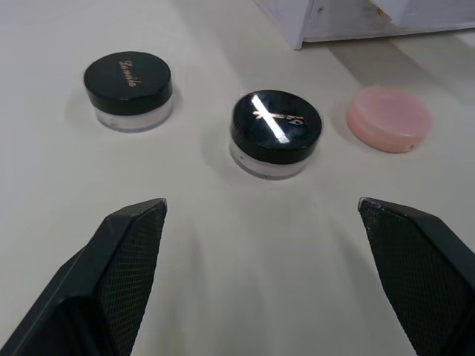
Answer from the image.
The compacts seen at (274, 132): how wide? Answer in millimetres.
Approx. 47 millimetres.

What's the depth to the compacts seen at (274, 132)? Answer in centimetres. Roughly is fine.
Approx. 16 centimetres.

